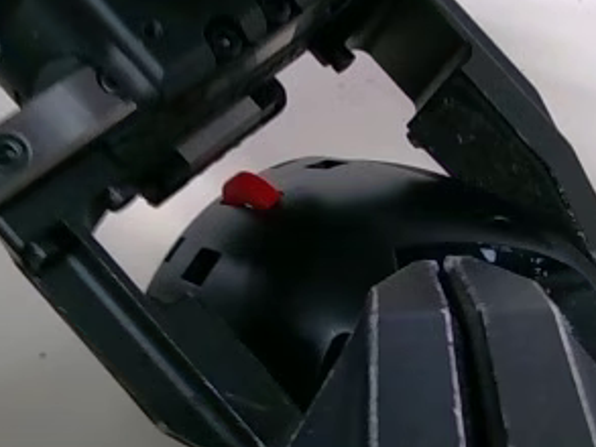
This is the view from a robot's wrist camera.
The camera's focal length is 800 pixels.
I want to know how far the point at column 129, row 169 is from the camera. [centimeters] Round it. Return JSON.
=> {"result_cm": 14}
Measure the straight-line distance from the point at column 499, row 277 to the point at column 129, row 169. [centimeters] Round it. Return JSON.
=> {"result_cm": 7}
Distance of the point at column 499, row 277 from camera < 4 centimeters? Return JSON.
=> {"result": false}
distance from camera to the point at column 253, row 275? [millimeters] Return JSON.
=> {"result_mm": 148}
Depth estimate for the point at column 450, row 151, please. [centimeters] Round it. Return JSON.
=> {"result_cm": 16}
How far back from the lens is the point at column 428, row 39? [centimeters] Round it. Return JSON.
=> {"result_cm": 16}
